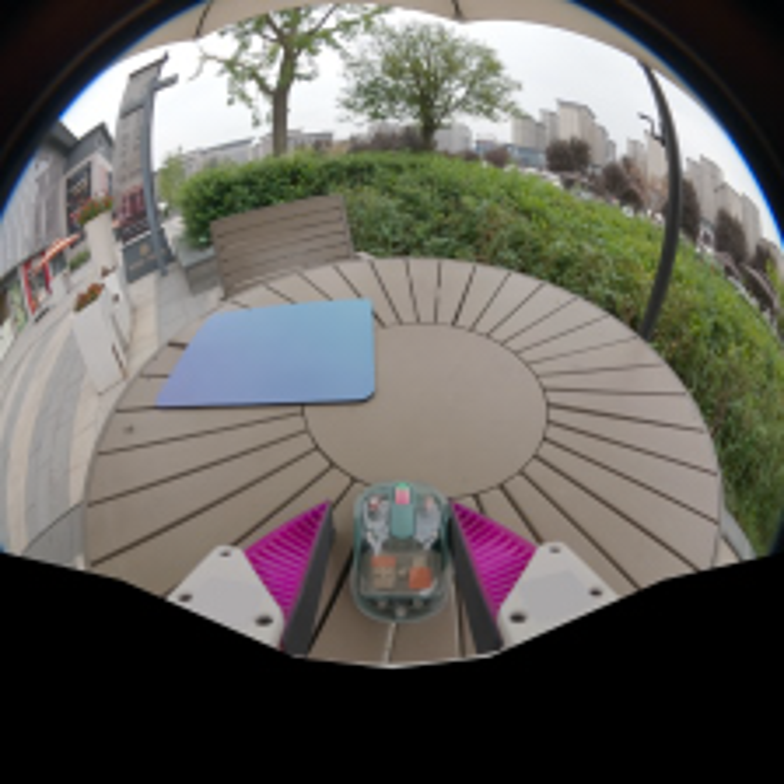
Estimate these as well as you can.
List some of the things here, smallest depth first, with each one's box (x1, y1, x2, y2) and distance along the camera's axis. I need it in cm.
blue mouse pad: [158, 301, 374, 406]; 33.8 cm
brown slatted chair: [210, 196, 354, 298]; 86.8 cm
green tree: [483, 147, 511, 168]; 384.5 cm

